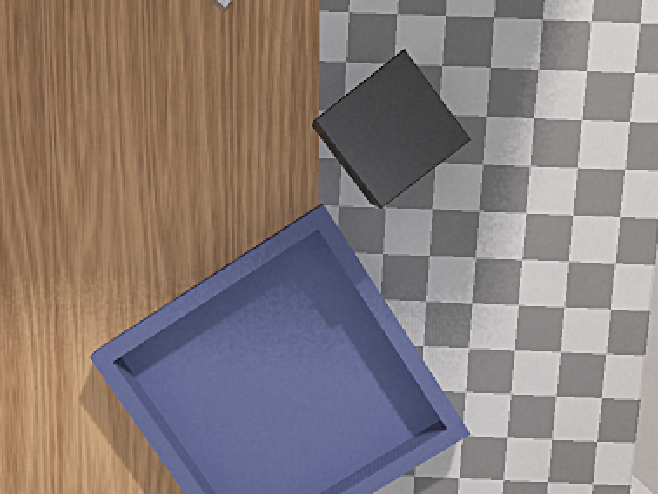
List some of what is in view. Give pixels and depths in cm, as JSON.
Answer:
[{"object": "cube", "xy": [390, 131], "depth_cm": 30.4}, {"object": "tray", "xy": [281, 390], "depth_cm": 35.4}]

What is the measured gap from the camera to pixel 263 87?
343 millimetres

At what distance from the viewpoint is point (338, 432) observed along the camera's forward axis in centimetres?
35.7

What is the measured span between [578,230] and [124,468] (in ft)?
0.77

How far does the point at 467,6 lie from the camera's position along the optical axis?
344mm

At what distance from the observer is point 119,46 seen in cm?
33.8

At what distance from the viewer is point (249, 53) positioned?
34.1cm

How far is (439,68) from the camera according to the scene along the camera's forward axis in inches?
13.62

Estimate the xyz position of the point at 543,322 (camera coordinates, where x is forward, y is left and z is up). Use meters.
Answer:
(0.359, -0.097, -0.035)

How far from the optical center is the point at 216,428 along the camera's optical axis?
35.4 cm

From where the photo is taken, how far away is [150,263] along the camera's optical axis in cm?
34.8

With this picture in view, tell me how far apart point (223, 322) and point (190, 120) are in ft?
0.30

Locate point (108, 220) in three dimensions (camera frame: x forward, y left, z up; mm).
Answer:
(345, 99, 12)
